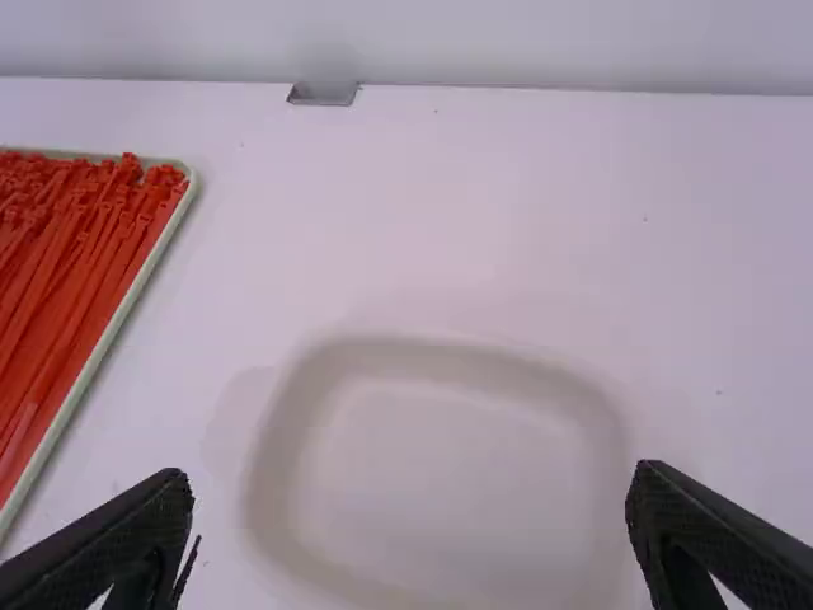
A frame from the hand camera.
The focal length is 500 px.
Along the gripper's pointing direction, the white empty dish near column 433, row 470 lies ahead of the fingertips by 13.6 cm.
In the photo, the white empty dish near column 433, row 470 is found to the right of the gripper.
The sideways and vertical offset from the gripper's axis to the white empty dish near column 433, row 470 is 1.3 cm right and 12.4 cm down.
